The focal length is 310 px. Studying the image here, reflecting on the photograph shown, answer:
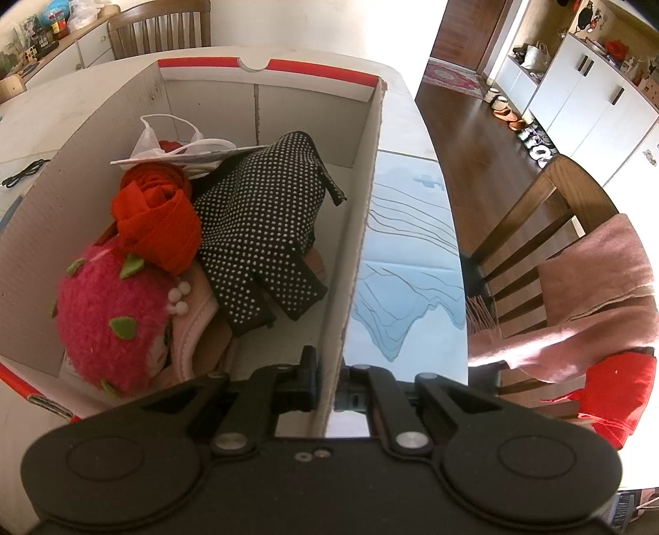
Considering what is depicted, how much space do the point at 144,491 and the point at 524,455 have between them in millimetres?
72

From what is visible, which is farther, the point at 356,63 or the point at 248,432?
the point at 356,63

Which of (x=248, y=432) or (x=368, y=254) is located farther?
(x=368, y=254)

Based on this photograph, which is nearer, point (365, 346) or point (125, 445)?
point (125, 445)

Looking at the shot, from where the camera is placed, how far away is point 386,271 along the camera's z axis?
281 mm

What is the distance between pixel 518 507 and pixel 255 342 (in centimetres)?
18.3

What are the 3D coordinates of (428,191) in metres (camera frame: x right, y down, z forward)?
(0.120, -0.108, 0.371)

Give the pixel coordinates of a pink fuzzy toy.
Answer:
(111, 317)

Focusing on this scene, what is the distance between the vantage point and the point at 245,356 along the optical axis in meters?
0.187

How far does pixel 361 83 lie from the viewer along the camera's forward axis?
0.216 m

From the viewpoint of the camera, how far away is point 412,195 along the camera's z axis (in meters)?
0.355

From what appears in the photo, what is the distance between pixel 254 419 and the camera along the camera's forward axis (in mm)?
64

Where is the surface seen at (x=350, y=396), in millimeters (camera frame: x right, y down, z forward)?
(5, 38, 91)

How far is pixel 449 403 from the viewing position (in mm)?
70

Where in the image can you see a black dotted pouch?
[264,222]

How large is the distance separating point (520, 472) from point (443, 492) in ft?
0.052

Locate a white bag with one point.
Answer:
(173, 144)

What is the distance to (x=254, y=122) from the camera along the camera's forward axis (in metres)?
0.270

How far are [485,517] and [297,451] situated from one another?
0.126 ft

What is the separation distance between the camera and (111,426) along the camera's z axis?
5.0cm

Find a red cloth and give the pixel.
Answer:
(157, 218)
